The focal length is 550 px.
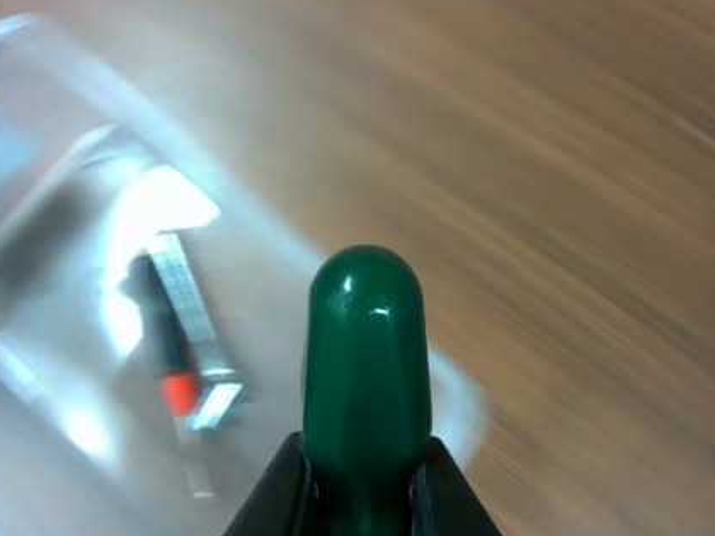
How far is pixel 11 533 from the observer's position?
330mm

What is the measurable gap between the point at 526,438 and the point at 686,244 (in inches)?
6.19

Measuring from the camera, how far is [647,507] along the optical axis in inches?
12.24

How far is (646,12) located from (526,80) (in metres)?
0.099

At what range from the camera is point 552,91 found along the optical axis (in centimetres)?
36.5

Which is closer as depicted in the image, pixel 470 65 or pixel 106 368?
pixel 106 368

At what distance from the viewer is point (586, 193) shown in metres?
0.350

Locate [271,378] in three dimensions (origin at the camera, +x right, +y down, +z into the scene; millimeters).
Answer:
(-52, 67, 338)

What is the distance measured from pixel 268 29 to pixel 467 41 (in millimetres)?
140

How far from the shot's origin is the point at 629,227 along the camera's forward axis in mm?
344

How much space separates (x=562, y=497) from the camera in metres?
0.315

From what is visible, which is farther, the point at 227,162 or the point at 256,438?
the point at 227,162

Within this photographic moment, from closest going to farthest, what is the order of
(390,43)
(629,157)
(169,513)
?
(169,513), (629,157), (390,43)

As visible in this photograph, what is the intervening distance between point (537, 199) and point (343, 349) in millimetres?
301

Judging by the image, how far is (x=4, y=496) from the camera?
0.335 meters

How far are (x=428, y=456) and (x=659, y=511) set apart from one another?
0.300 metres

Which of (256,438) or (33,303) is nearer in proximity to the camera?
(256,438)

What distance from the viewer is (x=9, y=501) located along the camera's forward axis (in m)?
0.334

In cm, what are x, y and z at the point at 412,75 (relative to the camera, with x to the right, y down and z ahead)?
(3.8, -13.2, 37.4)

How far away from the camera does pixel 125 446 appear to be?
1.101 feet

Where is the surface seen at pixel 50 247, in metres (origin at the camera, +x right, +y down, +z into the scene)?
(-0.202, -0.014, 0.364)

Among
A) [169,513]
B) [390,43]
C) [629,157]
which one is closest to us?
[169,513]

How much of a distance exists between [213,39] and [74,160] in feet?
0.420
